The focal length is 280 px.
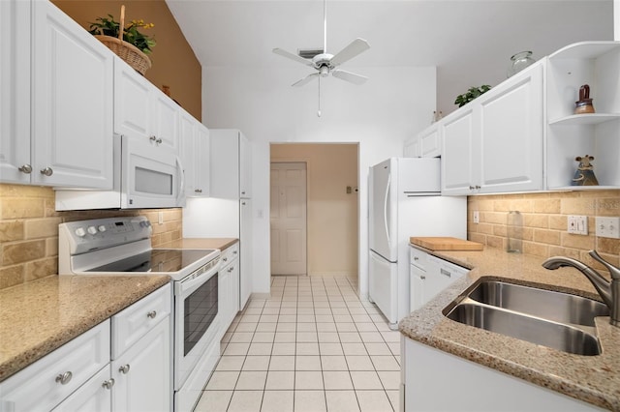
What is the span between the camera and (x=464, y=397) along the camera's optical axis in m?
0.76

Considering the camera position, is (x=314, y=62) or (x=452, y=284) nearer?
(x=452, y=284)

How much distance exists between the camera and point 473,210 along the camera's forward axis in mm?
2773

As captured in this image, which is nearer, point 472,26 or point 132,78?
point 132,78

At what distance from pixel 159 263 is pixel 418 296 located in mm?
2160

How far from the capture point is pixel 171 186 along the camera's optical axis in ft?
6.37

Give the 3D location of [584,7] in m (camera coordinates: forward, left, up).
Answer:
(2.36, -2.34, 1.69)

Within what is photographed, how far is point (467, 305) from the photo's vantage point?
1.18 m

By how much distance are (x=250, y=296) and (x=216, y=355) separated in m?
1.52

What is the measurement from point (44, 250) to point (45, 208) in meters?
0.21

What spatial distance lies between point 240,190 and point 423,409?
2540 millimetres

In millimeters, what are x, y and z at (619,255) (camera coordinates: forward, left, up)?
(1527, -1705, -275)

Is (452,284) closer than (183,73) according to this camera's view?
Yes

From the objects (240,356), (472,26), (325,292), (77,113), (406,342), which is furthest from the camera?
(325,292)

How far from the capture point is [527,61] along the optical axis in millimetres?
1885

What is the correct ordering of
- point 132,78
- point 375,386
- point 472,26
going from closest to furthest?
point 132,78, point 375,386, point 472,26

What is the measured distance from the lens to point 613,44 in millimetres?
1404

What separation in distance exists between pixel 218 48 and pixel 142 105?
199 cm

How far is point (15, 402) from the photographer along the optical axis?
2.22 ft

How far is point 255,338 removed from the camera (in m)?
2.60

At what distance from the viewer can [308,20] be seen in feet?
8.96

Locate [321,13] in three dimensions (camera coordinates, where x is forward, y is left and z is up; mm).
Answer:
(2625, -105, 1830)

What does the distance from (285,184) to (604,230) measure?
4060 mm
